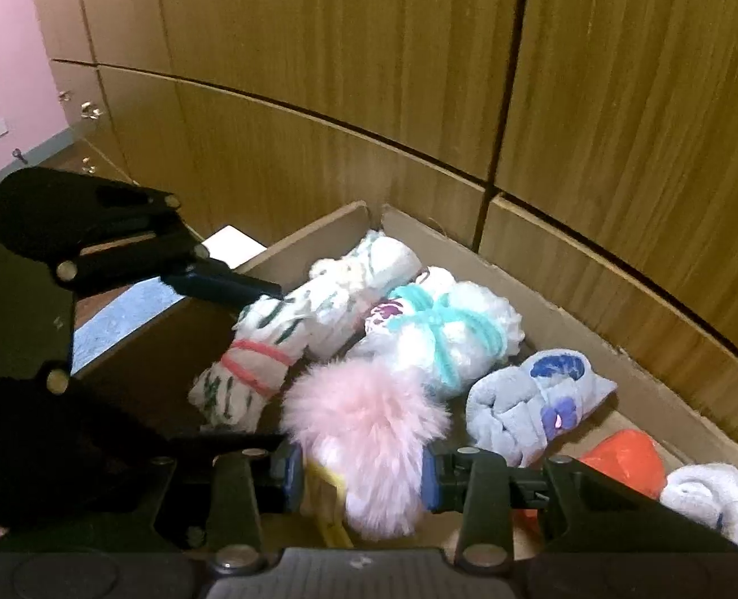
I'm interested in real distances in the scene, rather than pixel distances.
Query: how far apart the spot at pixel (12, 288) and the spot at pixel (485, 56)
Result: 16.2 cm
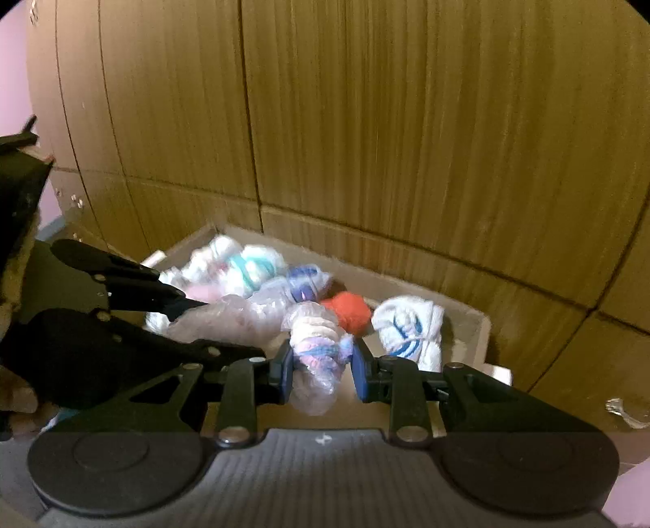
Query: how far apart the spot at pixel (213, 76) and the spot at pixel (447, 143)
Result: 19.4 cm
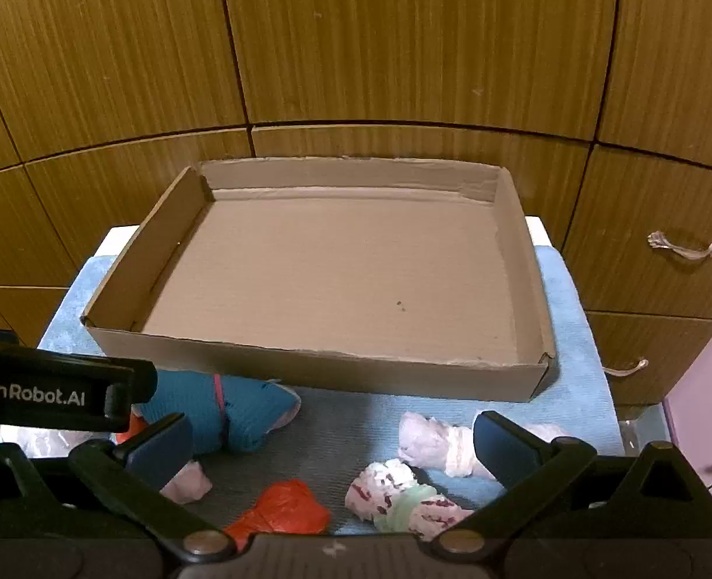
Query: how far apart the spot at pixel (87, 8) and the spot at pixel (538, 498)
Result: 49.3 cm
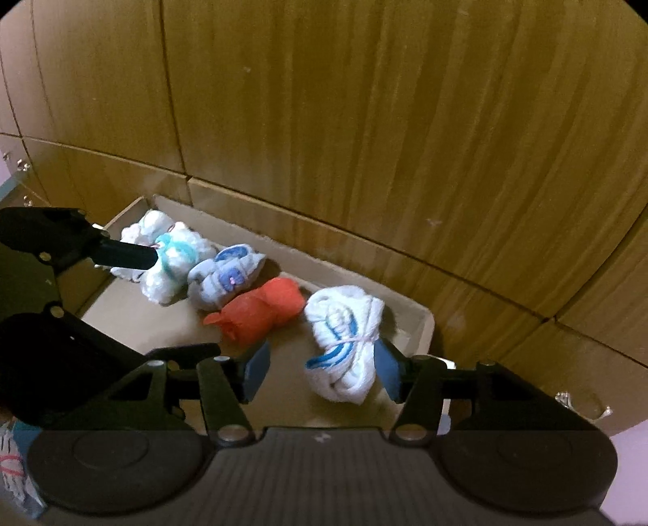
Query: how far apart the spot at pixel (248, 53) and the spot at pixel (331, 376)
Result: 18.7 cm
